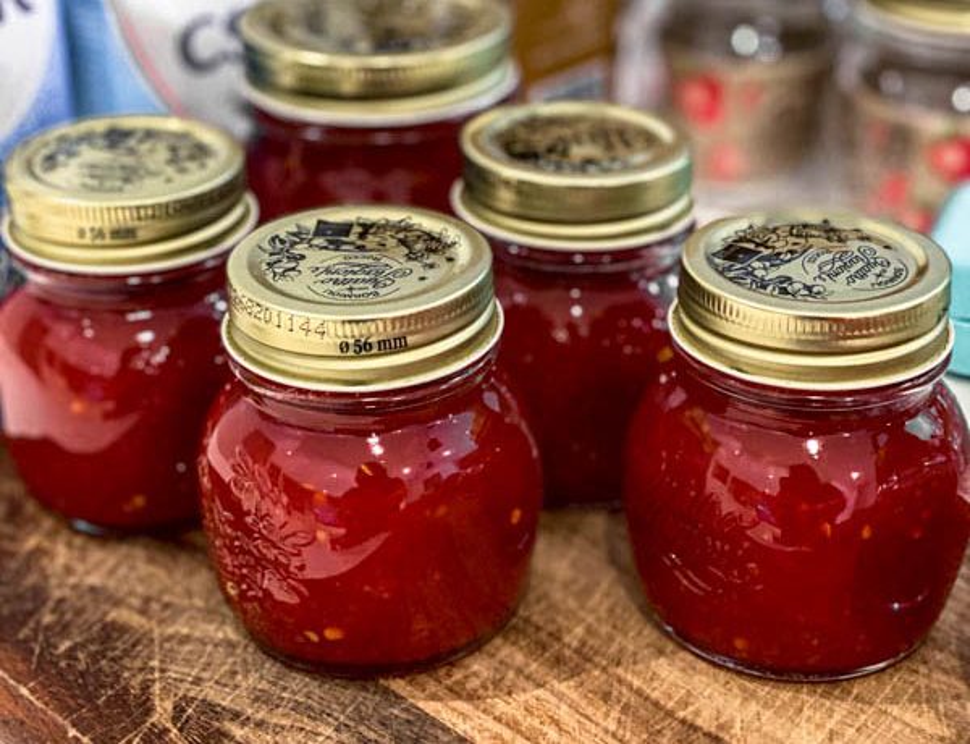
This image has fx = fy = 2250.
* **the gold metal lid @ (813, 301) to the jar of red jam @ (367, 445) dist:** 3.7 inches
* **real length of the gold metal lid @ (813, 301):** 2.1 inches
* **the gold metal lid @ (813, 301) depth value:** 17.8 inches
